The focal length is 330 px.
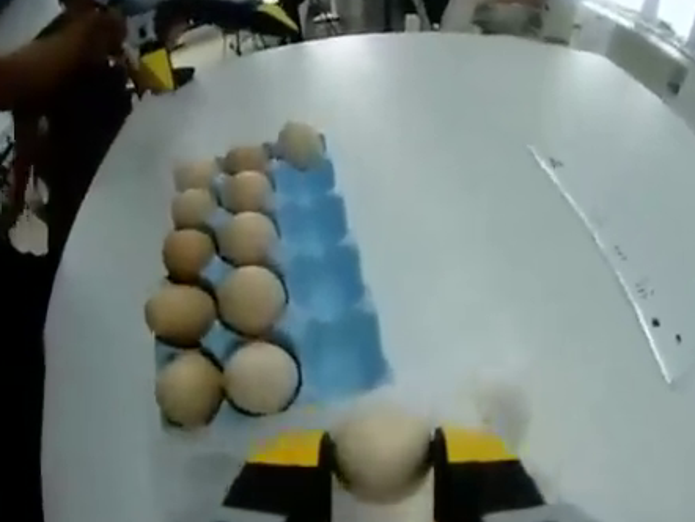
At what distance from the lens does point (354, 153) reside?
0.320m

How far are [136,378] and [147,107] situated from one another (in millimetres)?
525

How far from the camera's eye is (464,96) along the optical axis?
1.276 feet

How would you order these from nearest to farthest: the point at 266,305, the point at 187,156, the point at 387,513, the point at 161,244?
the point at 387,513
the point at 266,305
the point at 161,244
the point at 187,156

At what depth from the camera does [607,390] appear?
16.4 centimetres

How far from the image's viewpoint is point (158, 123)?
43.6 centimetres

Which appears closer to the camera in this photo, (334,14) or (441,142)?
(441,142)

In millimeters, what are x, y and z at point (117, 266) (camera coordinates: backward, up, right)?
(-267, -2, -227)

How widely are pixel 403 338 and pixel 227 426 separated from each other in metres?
0.120

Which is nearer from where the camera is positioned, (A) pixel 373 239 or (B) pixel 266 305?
(B) pixel 266 305

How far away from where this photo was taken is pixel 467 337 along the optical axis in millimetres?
201

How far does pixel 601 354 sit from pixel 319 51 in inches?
24.75

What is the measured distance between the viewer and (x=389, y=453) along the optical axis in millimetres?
99

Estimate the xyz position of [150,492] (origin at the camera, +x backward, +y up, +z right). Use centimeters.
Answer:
(-15.1, -15.0, -13.8)

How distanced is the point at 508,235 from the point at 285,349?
19.4 centimetres

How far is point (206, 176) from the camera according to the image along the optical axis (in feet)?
0.876

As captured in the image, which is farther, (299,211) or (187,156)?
(187,156)

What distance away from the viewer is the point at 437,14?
1655 millimetres

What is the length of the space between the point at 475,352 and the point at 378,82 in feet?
1.278

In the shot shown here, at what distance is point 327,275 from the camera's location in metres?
0.215

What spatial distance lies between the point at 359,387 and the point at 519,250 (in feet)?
0.551

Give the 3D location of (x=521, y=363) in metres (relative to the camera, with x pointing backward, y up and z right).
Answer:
(-0.186, -0.067, 0.112)

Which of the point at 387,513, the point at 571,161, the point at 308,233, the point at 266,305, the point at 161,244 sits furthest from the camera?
the point at 571,161
